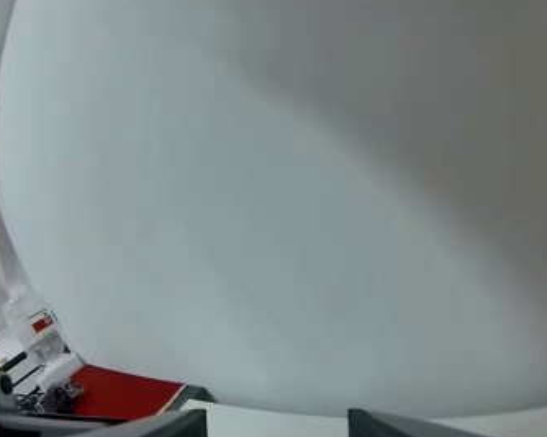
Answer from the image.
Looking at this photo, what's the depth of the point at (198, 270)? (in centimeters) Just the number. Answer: 34
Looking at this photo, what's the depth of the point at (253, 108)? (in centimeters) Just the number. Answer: 25
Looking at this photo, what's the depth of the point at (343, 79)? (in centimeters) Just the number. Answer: 20
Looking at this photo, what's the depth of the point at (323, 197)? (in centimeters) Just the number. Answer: 23
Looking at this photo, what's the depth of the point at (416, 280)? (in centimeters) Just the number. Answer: 20
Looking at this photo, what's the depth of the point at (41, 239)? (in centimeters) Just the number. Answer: 78
